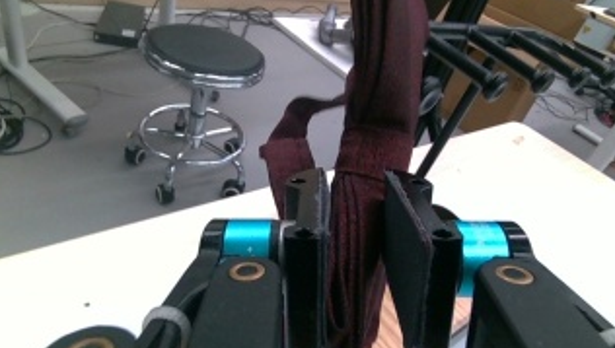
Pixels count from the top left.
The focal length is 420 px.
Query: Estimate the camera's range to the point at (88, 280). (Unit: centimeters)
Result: about 27.8 centimeters
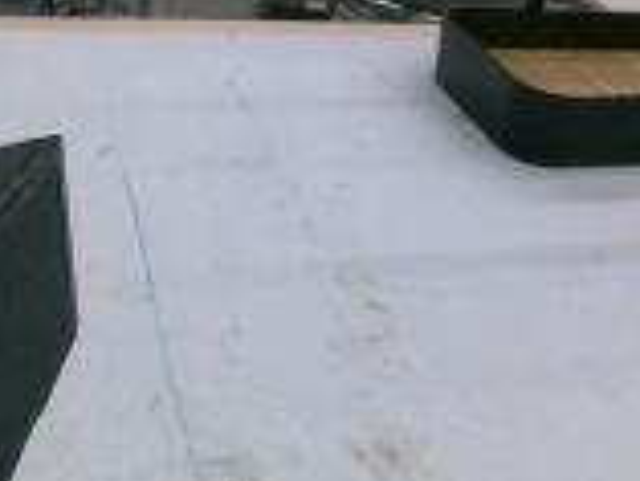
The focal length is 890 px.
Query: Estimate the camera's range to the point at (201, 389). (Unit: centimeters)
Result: about 21.7 centimeters
